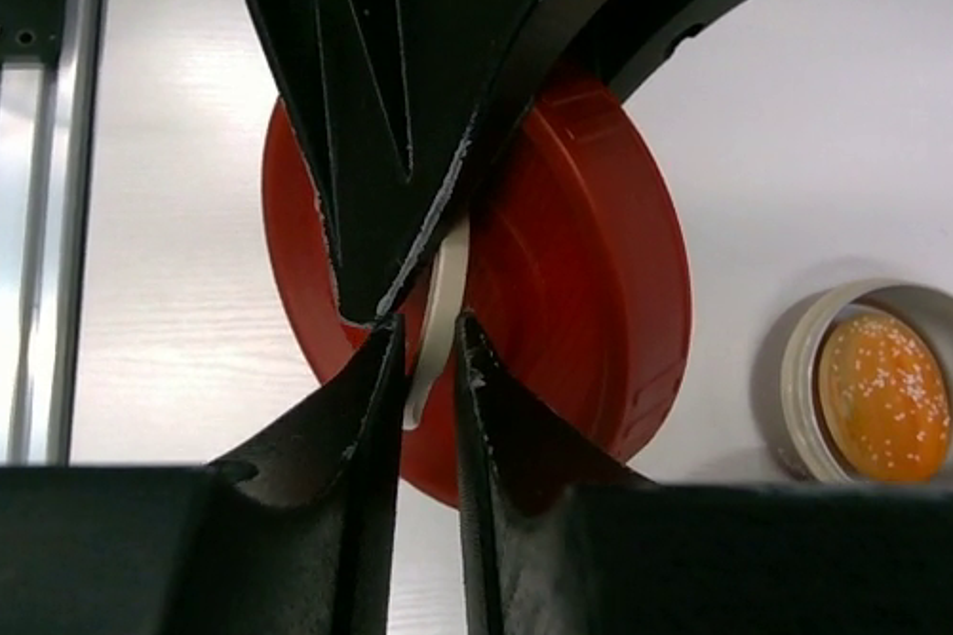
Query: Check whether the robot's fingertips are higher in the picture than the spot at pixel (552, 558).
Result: yes
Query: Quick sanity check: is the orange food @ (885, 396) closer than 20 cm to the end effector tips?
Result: no
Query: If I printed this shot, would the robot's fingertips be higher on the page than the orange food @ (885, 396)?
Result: yes
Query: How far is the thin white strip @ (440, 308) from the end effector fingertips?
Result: ~1.0 cm
